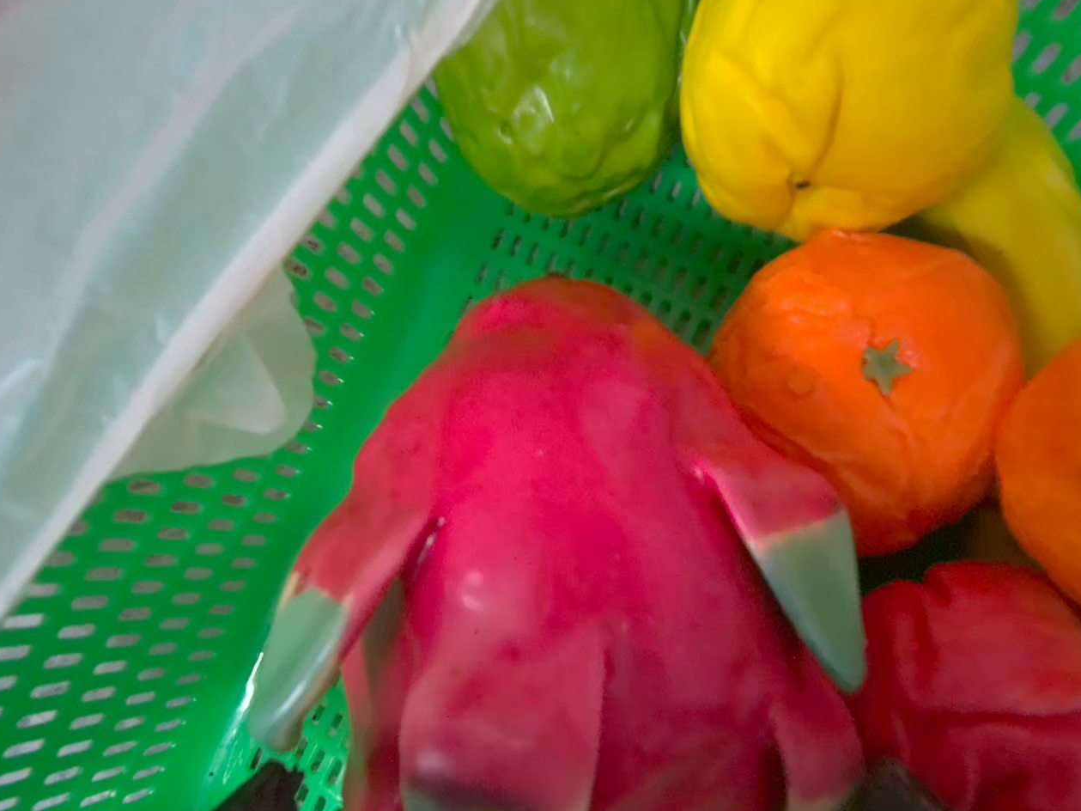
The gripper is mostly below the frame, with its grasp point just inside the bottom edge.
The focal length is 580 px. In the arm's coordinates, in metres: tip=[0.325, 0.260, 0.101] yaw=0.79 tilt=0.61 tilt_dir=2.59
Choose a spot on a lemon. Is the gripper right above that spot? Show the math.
Lemon: pixel (839, 77)
Going straight down, the gripper lands at: (575, 791)
Gap right in the image ≈ 0.048 m
Gap up in the image ≈ 0.115 m
Image right, in the arm's axes = (cos(yaw), sin(yaw)) = (cos(0.79), sin(0.79)) = (0.704, 0.710)
Image up, in the arm's axes = (-sin(yaw), cos(yaw)) = (-0.710, 0.704)
Move = gap right × image right + gap up × image up = 0.048 × (0.704, 0.710) + 0.115 × (-0.710, 0.704) = (-0.048, 0.115) m
Goal = tip + move = (0.325, 0.260) + (-0.048, 0.115) = (0.277, 0.375) m
Distance to move = √((-0.048)² + 0.115²) = 0.125 m
Lined up (within 0.02 m)? 0.125 ≥ 0.02, so no
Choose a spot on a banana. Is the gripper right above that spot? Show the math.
Banana: pixel (1036, 219)
Going straight down, the gripper lands at: (575, 791)
Gap right in the image ≈ 0.099 m
Gap up in the image ≈ 0.104 m
Image right, in the arm's axes = (cos(yaw), sin(yaw)) = (cos(0.79), sin(0.79)) = (0.704, 0.710)
Image up, in the arm's axes = (-sin(yaw), cos(yaw)) = (-0.710, 0.704)
Move = gap right × image right + gap up × image up = 0.099 × (0.704, 0.710) + 0.104 × (-0.710, 0.704) = (-0.004, 0.144) m
Goal = tip + move = (0.325, 0.260) + (-0.004, 0.144) = (0.321, 0.404) m
Distance to move = √((-0.004)² + 0.144²) = 0.144 m
Lined up (within 0.02 m)? 0.144 ≥ 0.02, so no
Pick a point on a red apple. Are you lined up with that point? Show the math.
Red apple: pixel (1036, 736)
Going straight down, the gripper lands at: (575, 791)
Gap right in the image ≈ 0.072 m
Gap up in the image ≈ 0.010 m
Image right, in the arm's axes = (cos(yaw), sin(yaw)) = (cos(0.79), sin(0.79)) = (0.704, 0.710)
Image up, in the arm's axes = (-sin(yaw), cos(yaw)) = (-0.710, 0.704)
Move = gap right × image right + gap up × image up = 0.072 × (0.704, 0.710) + 0.010 × (-0.710, 0.704) = (0.044, 0.058) m
Goal = tip + move = (0.325, 0.260) + (0.044, 0.058) = (0.369, 0.318) m
Distance to move = √(0.044² + 0.058²) = 0.073 m
Lined up (within 0.02 m)? 0.073 ≥ 0.02, so no
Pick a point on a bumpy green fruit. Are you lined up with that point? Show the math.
Bumpy green fruit: pixel (564, 69)
Going straight down, the gripper lands at: (575, 791)
Gap right in the image ≈ -0.004 m
Gap up in the image ≈ 0.133 m
Image right, in the arm's axes = (cos(yaw), sin(yaw)) = (cos(0.79), sin(0.79)) = (0.704, 0.710)
Image up, in the arm's axes = (-sin(yaw), cos(yaw)) = (-0.710, 0.704)
Move = gap right × image right + gap up × image up = -0.004 × (0.704, 0.710) + 0.133 × (-0.710, 0.704) = (-0.097, 0.091) m
Goal = tip + move = (0.325, 0.260) + (-0.097, 0.091) = (0.228, 0.351) m
Distance to move = √((-0.097)² + 0.091²) = 0.133 m
Lined up (within 0.02 m)? 0.133 ≥ 0.02, so no
